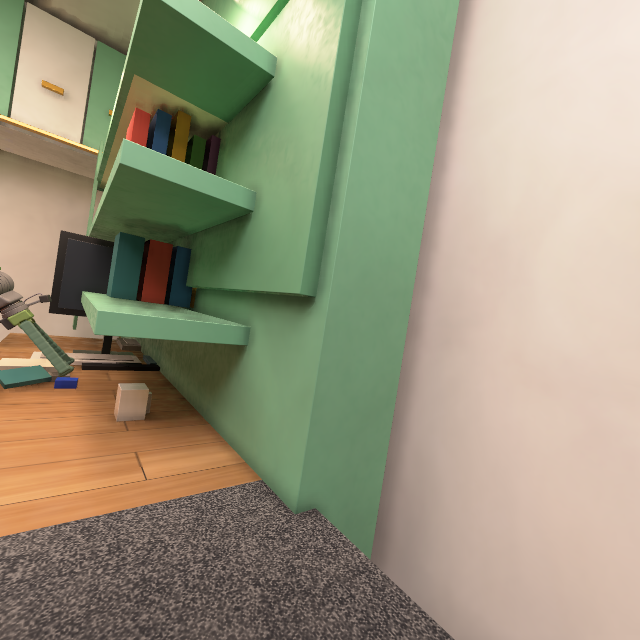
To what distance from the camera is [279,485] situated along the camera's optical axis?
2.132ft

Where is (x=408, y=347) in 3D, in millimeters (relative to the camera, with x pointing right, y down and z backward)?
(232, 72, -837)

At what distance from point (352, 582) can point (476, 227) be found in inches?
28.40

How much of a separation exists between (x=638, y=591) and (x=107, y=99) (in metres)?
3.040

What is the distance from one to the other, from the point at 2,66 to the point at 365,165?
7.986ft

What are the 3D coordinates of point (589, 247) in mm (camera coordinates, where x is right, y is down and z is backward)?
(478, -129, -566)

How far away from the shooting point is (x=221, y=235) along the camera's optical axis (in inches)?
38.00

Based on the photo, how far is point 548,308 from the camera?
0.604 metres

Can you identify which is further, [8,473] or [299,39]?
[299,39]

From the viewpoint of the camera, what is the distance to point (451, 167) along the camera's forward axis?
80.0cm

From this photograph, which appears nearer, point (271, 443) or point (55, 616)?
point (55, 616)

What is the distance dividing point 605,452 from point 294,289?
0.590m

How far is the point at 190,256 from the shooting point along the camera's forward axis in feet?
3.930

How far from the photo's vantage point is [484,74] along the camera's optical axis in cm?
76.0

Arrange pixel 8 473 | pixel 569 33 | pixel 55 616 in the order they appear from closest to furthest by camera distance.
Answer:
pixel 55 616
pixel 8 473
pixel 569 33

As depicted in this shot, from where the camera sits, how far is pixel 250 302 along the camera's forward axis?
84.9 cm

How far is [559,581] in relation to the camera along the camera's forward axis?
546 millimetres

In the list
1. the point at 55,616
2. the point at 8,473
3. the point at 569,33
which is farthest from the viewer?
the point at 569,33

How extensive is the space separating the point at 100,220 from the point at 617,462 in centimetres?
162.5

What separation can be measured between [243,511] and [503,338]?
610 mm

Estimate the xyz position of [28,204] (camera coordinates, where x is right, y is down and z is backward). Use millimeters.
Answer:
(-2157, -855, -2364)

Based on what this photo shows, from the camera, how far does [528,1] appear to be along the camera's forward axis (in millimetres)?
699

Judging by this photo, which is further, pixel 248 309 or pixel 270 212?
pixel 248 309
